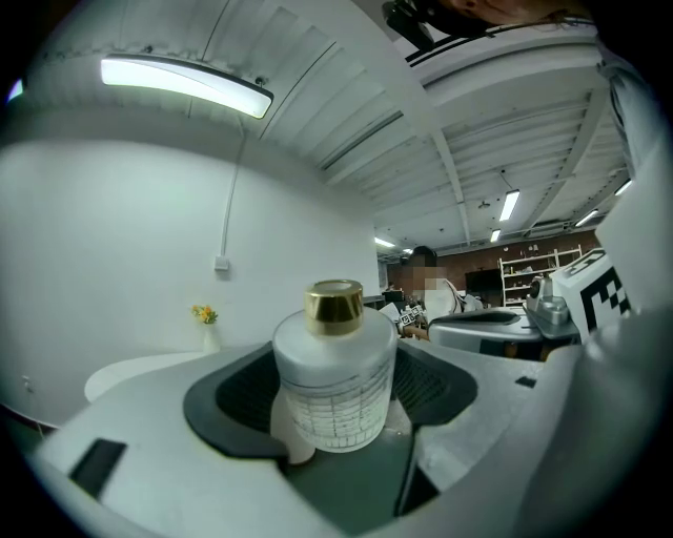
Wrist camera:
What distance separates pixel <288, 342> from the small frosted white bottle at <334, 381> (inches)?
1.1 inches
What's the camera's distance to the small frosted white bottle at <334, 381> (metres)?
0.060 metres
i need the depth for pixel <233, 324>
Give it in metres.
0.938 metres
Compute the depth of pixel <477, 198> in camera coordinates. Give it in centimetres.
216.7 centimetres
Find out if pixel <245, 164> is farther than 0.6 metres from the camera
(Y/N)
Y
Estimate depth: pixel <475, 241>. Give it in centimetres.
416.9 centimetres
